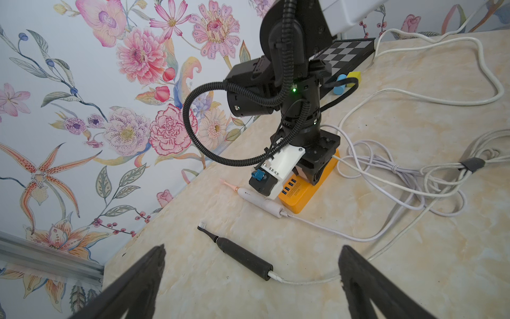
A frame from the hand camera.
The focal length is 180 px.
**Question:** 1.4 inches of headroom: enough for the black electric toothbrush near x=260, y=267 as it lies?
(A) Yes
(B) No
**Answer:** A

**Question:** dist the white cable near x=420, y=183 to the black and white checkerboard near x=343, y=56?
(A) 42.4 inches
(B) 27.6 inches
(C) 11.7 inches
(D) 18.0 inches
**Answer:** D

